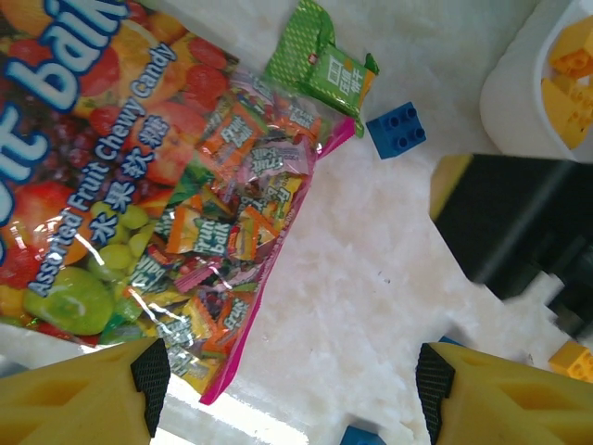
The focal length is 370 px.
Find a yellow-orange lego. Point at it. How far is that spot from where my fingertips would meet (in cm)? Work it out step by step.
Where the fingertips would meet: pixel (293, 358), depth ≈ 9.4 cm
Yellow-orange lego: pixel (571, 57), depth ≈ 31.7 cm
Forward = object depth - fingertip depth = 31.7 - 9.4 = 22.3 cm
Right of the fingertips ≈ 24.6 cm
Down from the fingertips ≈ -18.2 cm
Total distance = sqrt(forward^2 + right^2 + down^2) = sqrt(22.3^2 + 24.6^2 + (-18.2)^2) = 37.9 cm
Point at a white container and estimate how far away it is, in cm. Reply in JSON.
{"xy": [515, 120], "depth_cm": 27.0}
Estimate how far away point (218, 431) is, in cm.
25.8
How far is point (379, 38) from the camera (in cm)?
28.1
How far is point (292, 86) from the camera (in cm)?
24.8
